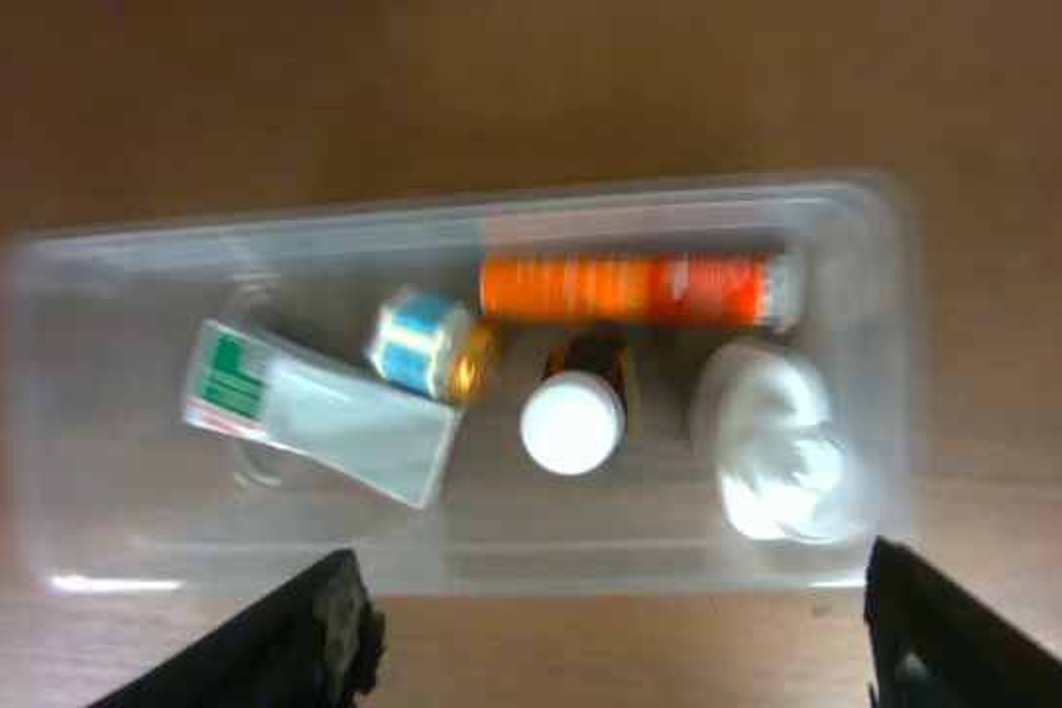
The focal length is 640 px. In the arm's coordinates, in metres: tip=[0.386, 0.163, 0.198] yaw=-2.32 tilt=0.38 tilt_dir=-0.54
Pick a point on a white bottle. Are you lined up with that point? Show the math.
White bottle: pixel (764, 441)
Going straight down, the gripper lands at: (619, 444)
Offset right in the image ~ 0.045 m
Offset up in the image ~ 0.001 m
Image right, in the arm's axes = (cos(yaw), sin(yaw)) = (cos(-2.32), sin(-2.32)) = (-0.681, -0.732)
Image up, in the arm's axes = (-sin(yaw), cos(yaw)) = (0.732, -0.681)
Move = offset right * image right + offset up * image up = 0.045 * (-0.681, -0.732) + 0.001 * (0.732, -0.681) = (-0.030, -0.034) m
New position = tip + move = (0.386, 0.163) + (-0.030, -0.034) = (0.356, 0.129) m
Length of the move = sqrt((-0.030)**2 + (-0.034)**2) = 0.045 m
Lined up (within 0.02 m)? 0.045 >= 0.02, so no
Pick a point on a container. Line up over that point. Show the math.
Container: pixel (148, 518)
Going straight down, the gripper lands at: (619, 444)
Offset right in the image ~ -0.254 m
Offset up in the image ~ -0.070 m
Image right, in the arm's axes = (cos(yaw), sin(yaw)) = (cos(-2.32), sin(-2.32)) = (-0.681, -0.732)
Image up, in the arm's axes = (-sin(yaw), cos(yaw)) = (0.732, -0.681)
Move = offset right * image right + offset up * image up = -0.254 * (-0.681, -0.732) + (-0.070) * (0.732, -0.681) = (0.122, 0.234) m
New position = tip + move = (0.386, 0.163) + (0.122, 0.234) = (0.508, 0.397) m
Length of the move = sqrt(0.122**2 + 0.234**2) = 0.264 m
Already lined up (within 0.02 m)? 0.264 >= 0.02, so no
